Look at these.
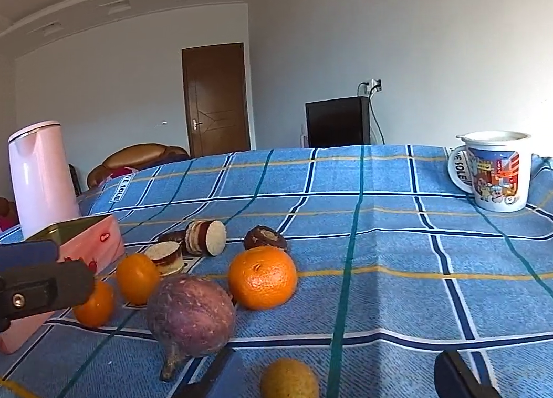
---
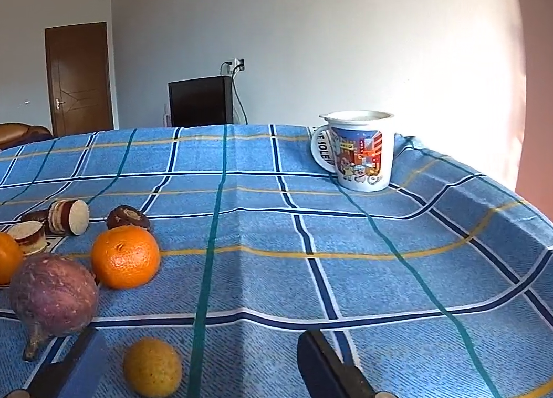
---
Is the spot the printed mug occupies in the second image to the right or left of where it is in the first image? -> left
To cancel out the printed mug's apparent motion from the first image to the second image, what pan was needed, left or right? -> left
